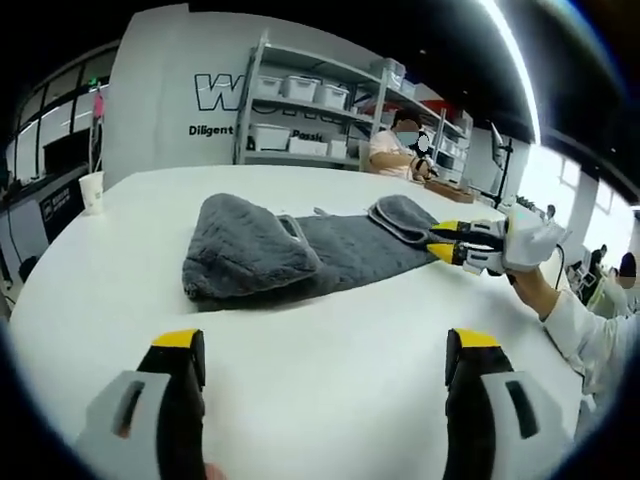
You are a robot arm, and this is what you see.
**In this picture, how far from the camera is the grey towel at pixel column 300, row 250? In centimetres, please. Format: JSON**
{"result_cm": 19.5}

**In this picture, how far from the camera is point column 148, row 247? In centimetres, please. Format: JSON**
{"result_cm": 21.3}

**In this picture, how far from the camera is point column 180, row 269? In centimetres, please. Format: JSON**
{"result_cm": 19.5}

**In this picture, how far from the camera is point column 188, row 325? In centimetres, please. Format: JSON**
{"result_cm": 13.9}

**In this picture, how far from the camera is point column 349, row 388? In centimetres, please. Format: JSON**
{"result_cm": 12.0}

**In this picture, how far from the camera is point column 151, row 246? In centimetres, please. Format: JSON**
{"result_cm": 21.6}

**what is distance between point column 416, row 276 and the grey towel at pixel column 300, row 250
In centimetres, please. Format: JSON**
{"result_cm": 16.9}

